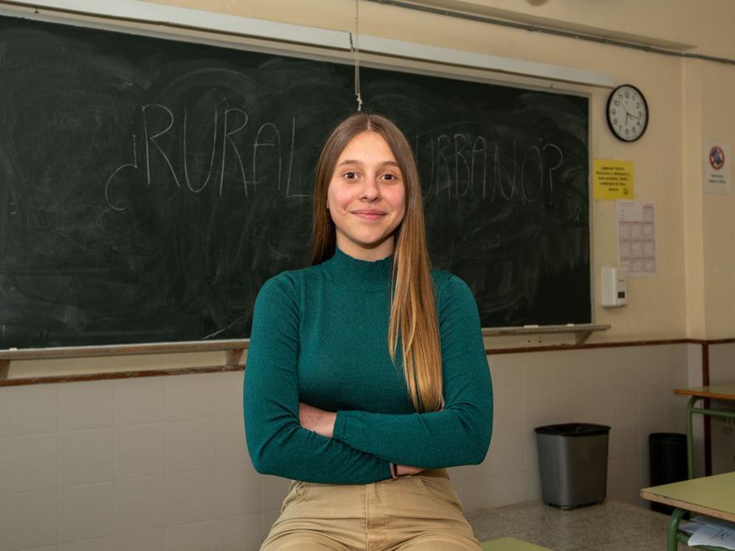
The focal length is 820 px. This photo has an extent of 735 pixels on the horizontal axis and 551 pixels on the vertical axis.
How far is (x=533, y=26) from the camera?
4.68 metres

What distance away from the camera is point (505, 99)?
14.9 feet

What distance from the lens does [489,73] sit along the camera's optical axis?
4.46 meters

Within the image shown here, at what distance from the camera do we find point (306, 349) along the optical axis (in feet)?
5.64

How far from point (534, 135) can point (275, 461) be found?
342 centimetres

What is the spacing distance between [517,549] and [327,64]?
2563mm

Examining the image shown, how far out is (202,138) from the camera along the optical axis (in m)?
3.62

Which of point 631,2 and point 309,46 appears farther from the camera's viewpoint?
point 631,2

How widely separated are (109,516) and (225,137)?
1.71m

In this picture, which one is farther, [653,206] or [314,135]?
[653,206]

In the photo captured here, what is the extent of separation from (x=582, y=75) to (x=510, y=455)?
2.15m

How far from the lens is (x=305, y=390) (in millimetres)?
1726

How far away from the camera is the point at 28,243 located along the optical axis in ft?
10.7

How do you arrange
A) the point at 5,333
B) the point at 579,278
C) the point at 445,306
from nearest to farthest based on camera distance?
1. the point at 445,306
2. the point at 5,333
3. the point at 579,278

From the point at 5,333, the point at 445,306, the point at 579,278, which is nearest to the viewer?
the point at 445,306

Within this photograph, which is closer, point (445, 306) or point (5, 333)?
point (445, 306)

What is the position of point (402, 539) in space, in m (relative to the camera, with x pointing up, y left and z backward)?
(-0.52, -0.07, -1.60)

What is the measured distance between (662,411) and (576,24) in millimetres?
2411

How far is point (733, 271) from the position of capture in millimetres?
5314

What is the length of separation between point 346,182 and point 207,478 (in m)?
2.26

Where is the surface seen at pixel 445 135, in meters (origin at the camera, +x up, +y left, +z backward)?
(0.74, -0.41, -4.33)

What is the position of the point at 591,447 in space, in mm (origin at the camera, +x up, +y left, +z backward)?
(-932, -1213, -4415)

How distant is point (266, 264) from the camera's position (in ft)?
12.3
